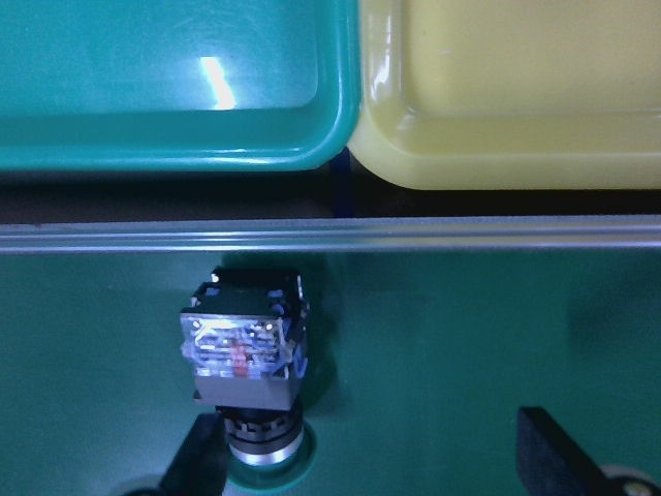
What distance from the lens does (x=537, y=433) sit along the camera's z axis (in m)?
0.130

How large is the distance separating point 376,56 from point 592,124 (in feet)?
0.292

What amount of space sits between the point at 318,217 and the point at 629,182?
0.130 m

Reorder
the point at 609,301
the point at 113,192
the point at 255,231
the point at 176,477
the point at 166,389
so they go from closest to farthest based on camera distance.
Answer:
the point at 176,477, the point at 609,301, the point at 255,231, the point at 166,389, the point at 113,192

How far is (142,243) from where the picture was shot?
0.181m

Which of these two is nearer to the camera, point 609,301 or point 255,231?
point 609,301

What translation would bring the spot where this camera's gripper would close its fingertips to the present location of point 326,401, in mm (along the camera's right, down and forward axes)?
(-14, 5, 35)

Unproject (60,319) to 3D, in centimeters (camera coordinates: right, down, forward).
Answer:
(-11.4, 3.0, 20.1)

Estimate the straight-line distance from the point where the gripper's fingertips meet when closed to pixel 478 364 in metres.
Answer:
0.047

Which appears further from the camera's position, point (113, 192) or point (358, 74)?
point (113, 192)

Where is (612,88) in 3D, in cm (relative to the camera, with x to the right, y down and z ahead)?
(11.0, -6.3, 18.8)

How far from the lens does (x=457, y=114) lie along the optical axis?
20.1cm

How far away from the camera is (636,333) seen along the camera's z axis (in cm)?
16.1

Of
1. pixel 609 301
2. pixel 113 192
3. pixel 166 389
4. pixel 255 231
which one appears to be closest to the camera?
pixel 609 301

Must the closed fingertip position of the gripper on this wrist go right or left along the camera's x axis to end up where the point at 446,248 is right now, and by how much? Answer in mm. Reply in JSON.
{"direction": "right", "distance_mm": 26}

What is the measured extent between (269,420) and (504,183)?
127 mm

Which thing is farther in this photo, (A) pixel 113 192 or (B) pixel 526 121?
(A) pixel 113 192

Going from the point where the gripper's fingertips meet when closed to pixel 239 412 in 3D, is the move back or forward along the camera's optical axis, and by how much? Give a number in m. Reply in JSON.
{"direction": "forward", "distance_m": 0.023}

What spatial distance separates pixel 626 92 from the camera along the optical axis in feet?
0.617

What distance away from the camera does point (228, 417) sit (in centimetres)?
18.3

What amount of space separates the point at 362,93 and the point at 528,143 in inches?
2.61

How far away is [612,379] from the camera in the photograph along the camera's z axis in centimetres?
16.9

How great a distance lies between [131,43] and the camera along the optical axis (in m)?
0.209

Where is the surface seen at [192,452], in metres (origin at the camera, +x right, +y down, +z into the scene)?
(-0.035, 0.051, 0.121)

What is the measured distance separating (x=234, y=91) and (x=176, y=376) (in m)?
0.125

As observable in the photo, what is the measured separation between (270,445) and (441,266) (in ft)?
0.314

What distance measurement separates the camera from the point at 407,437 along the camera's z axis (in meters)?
0.196
